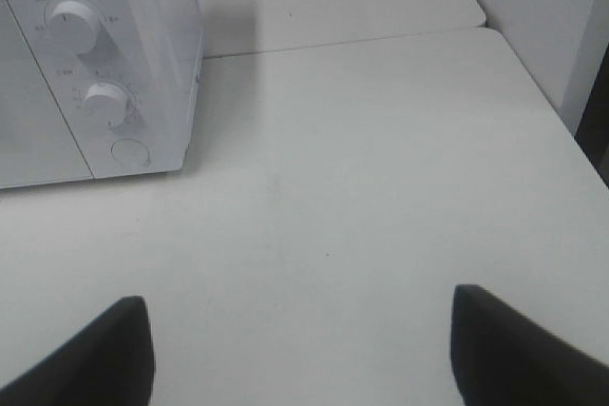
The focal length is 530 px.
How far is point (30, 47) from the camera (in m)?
0.44
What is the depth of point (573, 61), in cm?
52.9
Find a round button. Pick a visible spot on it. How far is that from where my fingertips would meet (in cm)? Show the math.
Where the fingertips would meet: at (292, 326), depth ≈ 12.0 cm
Round button: at (74, 24), depth ≈ 40.5 cm
Forward = object depth - fingertip depth = 40.5 - 12.0 = 28.5 cm
Right of the fingertips ≈ -16.5 cm
Down from the fingertips ≈ -15.7 cm
Straight-line distance = √(forward² + right² + down²) = √(28.5² + (-16.5)² + (-15.7)²) = 36.5 cm
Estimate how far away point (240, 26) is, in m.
0.78
